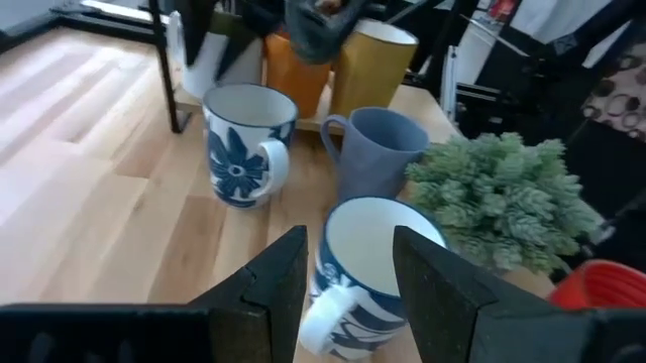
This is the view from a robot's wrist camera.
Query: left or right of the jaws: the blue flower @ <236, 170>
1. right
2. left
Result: 2. left
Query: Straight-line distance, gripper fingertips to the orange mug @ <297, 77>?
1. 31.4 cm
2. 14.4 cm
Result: 1. 31.4 cm
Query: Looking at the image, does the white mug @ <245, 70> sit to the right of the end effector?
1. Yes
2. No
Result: 2. No
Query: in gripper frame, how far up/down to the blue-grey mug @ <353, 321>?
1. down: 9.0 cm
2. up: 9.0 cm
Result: 1. down: 9.0 cm
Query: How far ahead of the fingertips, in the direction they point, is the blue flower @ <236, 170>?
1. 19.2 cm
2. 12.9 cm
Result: 1. 19.2 cm
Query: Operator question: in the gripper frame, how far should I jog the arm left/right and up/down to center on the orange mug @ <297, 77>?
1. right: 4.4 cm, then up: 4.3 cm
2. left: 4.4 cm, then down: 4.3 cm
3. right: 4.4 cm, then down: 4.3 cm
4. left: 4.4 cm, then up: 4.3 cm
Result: 4. left: 4.4 cm, then up: 4.3 cm
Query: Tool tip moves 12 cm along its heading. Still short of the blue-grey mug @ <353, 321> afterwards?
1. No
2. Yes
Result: 1. No
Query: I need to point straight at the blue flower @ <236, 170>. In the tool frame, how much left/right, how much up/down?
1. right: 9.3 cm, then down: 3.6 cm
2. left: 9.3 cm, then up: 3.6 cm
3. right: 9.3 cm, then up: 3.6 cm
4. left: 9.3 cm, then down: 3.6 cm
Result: 4. left: 9.3 cm, then down: 3.6 cm
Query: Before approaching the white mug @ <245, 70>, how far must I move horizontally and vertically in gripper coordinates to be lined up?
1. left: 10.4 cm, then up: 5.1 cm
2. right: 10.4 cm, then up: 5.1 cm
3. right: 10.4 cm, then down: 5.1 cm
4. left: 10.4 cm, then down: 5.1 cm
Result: 1. left: 10.4 cm, then up: 5.1 cm
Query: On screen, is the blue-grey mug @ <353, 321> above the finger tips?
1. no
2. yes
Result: 1. no
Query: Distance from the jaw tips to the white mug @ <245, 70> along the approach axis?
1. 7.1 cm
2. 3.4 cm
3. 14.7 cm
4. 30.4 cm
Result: 4. 30.4 cm
